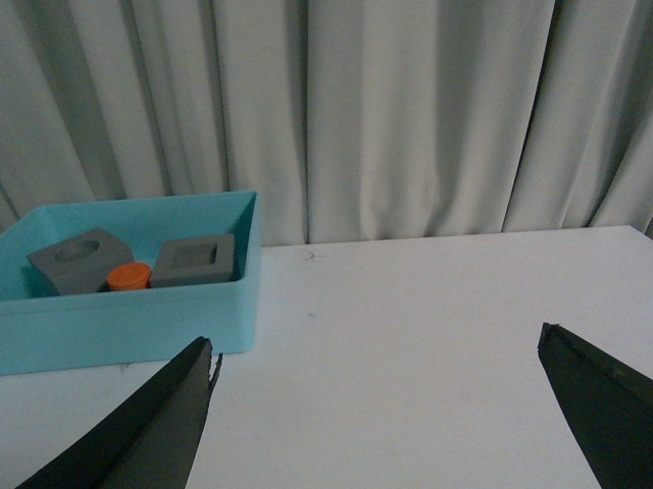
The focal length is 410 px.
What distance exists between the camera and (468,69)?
1.708 feet

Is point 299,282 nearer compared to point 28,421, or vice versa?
point 28,421

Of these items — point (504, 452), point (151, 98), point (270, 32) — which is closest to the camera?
point (504, 452)

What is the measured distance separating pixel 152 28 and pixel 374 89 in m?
0.278

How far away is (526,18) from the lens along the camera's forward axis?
48.0 centimetres

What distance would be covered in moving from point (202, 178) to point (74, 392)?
0.309m

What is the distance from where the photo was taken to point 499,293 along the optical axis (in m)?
0.534

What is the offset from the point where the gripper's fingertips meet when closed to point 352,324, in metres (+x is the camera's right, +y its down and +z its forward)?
(0.023, 0.069, 0.395)

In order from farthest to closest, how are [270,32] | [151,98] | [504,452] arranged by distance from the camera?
[151,98], [270,32], [504,452]

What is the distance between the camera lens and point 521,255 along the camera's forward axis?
61.2 centimetres

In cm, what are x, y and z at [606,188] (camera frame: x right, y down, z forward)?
(44.4, -9.6, 63.9)

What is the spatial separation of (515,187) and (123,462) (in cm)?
65.9

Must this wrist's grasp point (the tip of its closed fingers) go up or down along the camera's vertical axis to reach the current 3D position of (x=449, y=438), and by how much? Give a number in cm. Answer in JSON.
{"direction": "down", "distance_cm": 14.8}

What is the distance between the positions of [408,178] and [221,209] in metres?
0.281

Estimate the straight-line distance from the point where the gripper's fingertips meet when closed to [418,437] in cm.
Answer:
31.1

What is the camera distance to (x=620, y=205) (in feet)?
2.117

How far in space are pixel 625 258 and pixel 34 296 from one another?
0.831 m

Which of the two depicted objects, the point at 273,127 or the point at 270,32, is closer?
the point at 270,32

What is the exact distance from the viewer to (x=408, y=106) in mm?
556

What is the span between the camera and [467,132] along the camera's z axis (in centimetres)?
56.3

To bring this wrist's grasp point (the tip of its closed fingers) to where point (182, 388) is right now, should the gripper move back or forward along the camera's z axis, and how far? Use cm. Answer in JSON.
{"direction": "back", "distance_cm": 1.9}

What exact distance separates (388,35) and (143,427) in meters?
0.530

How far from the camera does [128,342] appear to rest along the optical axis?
429 millimetres

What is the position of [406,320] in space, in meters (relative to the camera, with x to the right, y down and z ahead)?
(0.098, 0.087, 0.498)

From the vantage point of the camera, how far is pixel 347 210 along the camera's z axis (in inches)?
24.68

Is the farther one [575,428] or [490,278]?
[490,278]

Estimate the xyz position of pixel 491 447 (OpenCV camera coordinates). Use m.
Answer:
(0.144, 0.174, 0.353)
